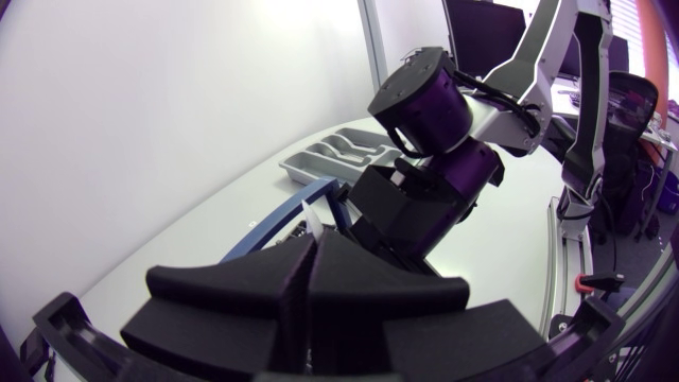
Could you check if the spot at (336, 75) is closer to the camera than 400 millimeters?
Nope
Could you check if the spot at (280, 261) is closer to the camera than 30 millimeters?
Nope
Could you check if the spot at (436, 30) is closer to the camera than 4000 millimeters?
Yep
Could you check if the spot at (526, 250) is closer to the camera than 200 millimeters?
Nope
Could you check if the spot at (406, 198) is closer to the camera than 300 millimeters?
Yep
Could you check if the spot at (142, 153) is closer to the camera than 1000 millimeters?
Yep
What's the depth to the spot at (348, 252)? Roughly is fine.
76 millimeters
